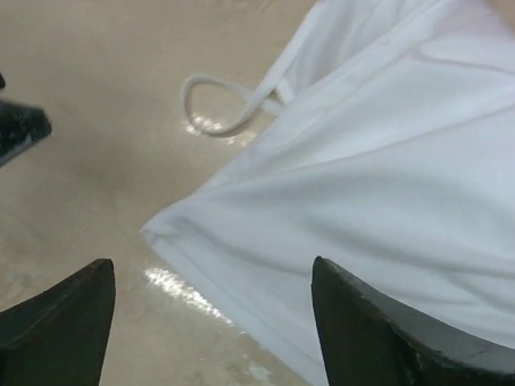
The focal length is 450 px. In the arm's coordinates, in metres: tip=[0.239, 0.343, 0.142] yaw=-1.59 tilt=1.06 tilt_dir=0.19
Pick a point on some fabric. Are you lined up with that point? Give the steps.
Fabric: at (409, 162)
Spot straight below the gripper: (289, 274)
Offset right in the image ≈ 0.068 m
Offset up in the image ≈ 0.052 m
Image right, in the arm's axes = (cos(yaw), sin(yaw)) = (cos(-1.59), sin(-1.59)) = (-0.019, -1.000)
Image up, in the arm's axes = (-sin(yaw), cos(yaw)) = (1.000, -0.019)
Move = offset right × image right + offset up × image up = 0.068 × (-0.019, -1.000) + 0.052 × (1.000, -0.019) = (0.051, -0.069) m
Goal = tip + move = (0.239, 0.343) + (0.051, -0.069) = (0.290, 0.274) m
Distance to move = √(0.051² + (-0.069)²) = 0.086 m
Lined up (within 0.02 m)? 0.086 ≥ 0.02, so no
